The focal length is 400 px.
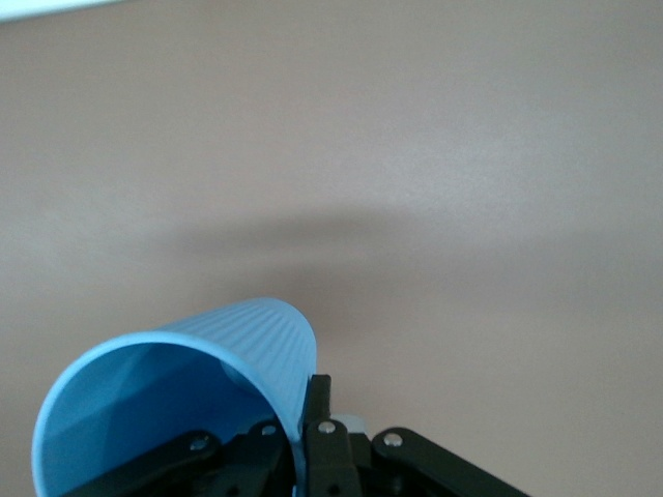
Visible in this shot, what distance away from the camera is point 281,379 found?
12.8cm

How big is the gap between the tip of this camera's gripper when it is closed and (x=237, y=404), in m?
0.064

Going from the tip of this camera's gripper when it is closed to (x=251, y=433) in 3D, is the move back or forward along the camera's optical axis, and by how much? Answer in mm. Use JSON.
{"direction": "back", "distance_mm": 47}

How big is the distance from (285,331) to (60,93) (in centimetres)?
39.4

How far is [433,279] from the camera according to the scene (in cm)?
38.7

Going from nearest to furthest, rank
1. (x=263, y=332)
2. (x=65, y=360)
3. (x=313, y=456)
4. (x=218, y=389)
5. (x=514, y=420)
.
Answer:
(x=313, y=456), (x=263, y=332), (x=218, y=389), (x=514, y=420), (x=65, y=360)

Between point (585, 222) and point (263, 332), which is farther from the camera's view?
point (585, 222)

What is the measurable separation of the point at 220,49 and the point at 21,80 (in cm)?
21.5

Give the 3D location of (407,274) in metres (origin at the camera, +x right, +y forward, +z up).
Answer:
(0.071, 0.389, -0.024)

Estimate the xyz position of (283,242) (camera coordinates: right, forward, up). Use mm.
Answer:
(-51, 400, 7)

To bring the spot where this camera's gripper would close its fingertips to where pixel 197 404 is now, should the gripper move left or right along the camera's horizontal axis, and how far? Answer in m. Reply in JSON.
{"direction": "left", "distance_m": 0.055}

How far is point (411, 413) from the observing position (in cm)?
40.5

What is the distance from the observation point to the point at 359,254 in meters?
0.392

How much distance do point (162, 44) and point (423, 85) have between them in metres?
0.256

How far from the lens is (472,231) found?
0.377 m

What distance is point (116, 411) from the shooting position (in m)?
0.150

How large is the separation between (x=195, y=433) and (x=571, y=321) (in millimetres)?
373

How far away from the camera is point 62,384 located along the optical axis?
4.81 inches

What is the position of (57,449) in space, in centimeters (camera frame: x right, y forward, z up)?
(-8.8, 12.6, -6.3)

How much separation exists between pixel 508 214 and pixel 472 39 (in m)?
0.161

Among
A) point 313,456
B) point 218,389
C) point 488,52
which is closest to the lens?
point 313,456

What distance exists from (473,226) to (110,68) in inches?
15.35

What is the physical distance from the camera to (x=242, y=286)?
410mm

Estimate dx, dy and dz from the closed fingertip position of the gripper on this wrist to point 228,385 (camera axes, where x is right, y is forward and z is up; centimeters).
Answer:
(-4.6, 5.0, -1.3)

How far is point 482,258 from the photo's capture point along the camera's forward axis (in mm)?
379

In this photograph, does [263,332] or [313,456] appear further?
[263,332]

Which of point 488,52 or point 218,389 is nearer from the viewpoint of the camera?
point 218,389
